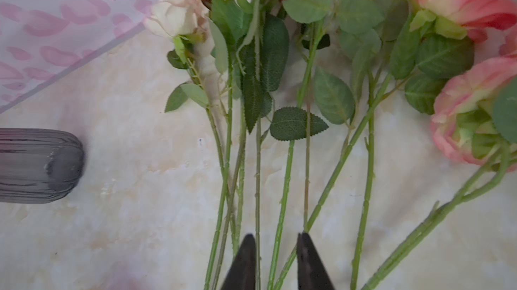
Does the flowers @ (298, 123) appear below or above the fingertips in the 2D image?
above
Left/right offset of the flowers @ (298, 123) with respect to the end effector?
right by 2.3 cm
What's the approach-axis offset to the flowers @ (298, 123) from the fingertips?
roughly 11.7 cm
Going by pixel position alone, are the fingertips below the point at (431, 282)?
no
